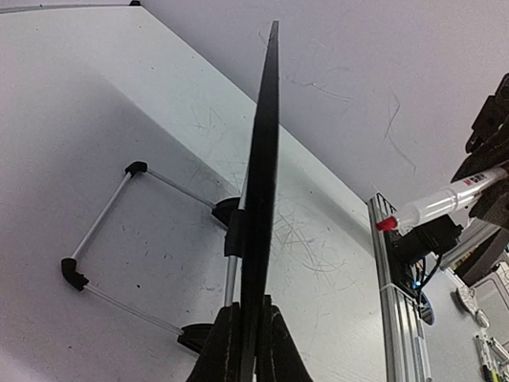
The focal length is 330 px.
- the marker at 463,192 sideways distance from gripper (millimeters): right: 74
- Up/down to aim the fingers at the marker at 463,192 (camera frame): up
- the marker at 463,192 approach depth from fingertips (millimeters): 20
